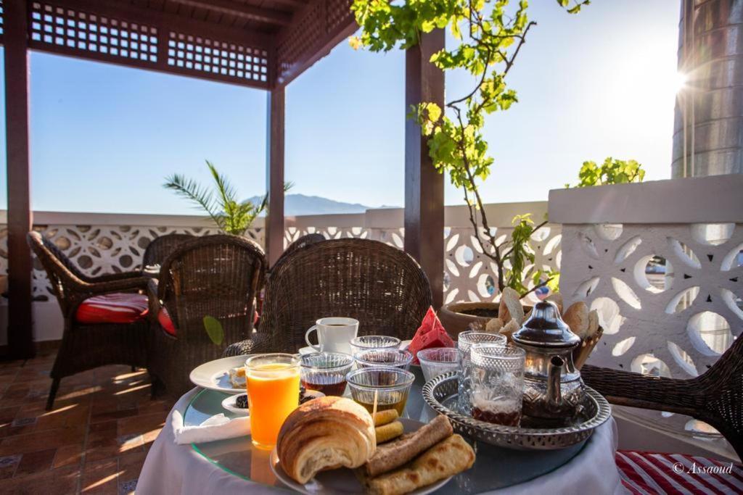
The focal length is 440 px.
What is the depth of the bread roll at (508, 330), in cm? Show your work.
Endpoints: (520, 323), (508, 341)
Real span ≈ 4.9 cm
Apparent span = √((520 - 508)² + (341 - 323)²) = 22 px
Depth = focal length · real span / apparent span = 440 · 4.9 / 22 = 98.0 cm
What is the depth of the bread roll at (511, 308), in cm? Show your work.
Endpoints: (506, 287), (506, 323)
Real span ≈ 9.1 cm
Apparent span = 323 - 287 = 36 px
Depth = focal length · real span / apparent span = 440 · 9.1 / 36 = 111.2 cm
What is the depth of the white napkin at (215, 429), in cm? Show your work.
Endpoints: (172, 427), (250, 427)
Real span ≈ 12.4 cm
Apparent span = 250 - 172 = 78 px
Depth = focal length · real span / apparent span = 440 · 12.4 / 78 = 69.9 cm
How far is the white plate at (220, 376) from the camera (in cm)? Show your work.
Endpoints: (189, 378), (245, 378)
Real span ≈ 12.4 cm
Apparent span = 245 - 189 = 56 px
Depth = focal length · real span / apparent span = 440 · 12.4 / 56 = 97.4 cm
